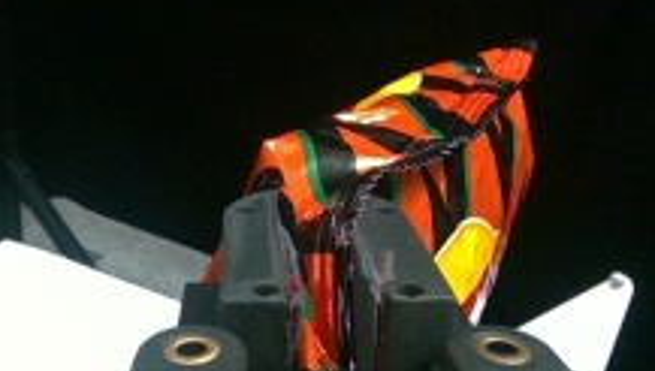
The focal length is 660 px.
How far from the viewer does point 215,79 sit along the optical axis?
130.5 centimetres

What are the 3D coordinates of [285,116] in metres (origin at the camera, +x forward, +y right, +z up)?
(1.281, -0.085, 0.133)

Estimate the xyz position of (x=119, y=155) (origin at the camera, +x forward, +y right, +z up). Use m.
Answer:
(1.451, -0.474, 0.069)

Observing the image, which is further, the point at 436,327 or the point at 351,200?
the point at 351,200

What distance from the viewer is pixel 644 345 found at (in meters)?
1.175

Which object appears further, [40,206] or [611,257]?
[40,206]

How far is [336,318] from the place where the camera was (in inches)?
3.78

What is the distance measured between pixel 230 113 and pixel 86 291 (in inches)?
31.80

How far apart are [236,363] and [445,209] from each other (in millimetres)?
73

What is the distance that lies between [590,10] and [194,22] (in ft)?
2.256

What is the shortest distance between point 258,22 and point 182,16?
0.535 feet

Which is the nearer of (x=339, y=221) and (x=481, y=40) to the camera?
(x=339, y=221)

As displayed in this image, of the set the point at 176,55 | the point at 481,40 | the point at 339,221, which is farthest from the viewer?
the point at 176,55

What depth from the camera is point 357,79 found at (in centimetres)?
120.4

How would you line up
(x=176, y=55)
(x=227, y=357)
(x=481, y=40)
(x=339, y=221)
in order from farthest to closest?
1. (x=176, y=55)
2. (x=481, y=40)
3. (x=339, y=221)
4. (x=227, y=357)

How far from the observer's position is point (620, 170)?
1.099m

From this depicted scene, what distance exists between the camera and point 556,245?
3.854 ft

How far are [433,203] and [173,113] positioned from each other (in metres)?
1.293

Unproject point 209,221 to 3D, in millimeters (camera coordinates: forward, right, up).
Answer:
(1438, -264, -81)

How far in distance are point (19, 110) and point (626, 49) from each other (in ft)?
3.930

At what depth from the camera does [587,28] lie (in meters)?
1.047

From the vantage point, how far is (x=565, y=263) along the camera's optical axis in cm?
117.9

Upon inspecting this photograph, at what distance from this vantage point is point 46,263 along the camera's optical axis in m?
0.571
